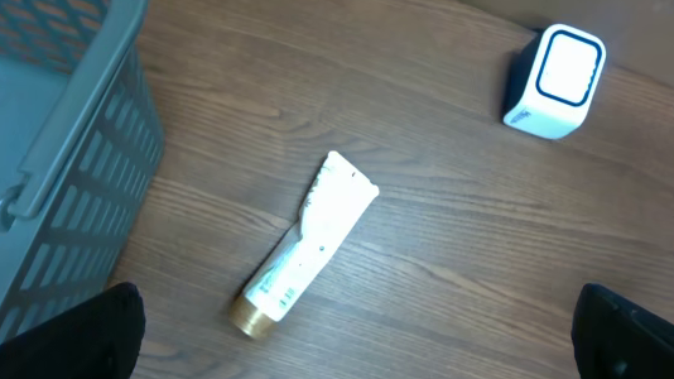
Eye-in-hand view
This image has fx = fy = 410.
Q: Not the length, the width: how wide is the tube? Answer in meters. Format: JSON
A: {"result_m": 0.056}
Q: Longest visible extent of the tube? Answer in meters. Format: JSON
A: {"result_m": 0.208}
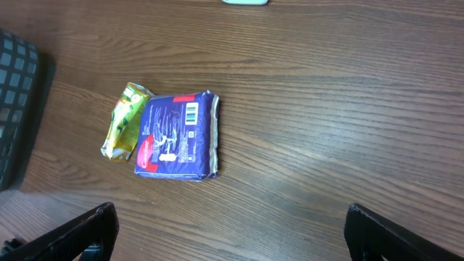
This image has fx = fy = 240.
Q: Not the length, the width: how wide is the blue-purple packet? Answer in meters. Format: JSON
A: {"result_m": 0.122}
